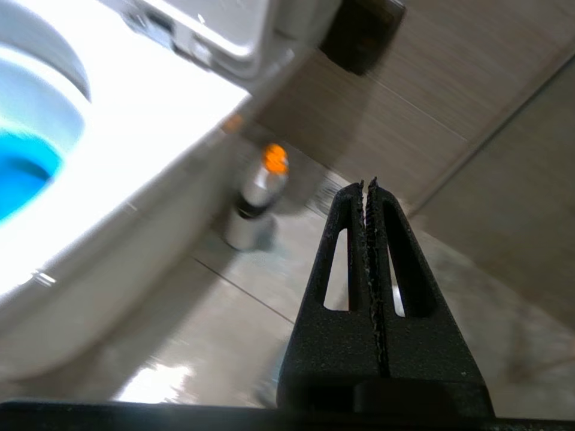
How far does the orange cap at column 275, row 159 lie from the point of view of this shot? 21.8 inches.
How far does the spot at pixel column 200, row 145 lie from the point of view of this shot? 14.8 inches.
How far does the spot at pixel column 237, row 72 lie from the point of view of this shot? 15.7 inches.
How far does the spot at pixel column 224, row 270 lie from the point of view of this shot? 29.1 inches.
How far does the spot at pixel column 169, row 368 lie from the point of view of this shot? 25.2 inches.
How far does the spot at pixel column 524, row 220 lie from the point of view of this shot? 28.3 inches.
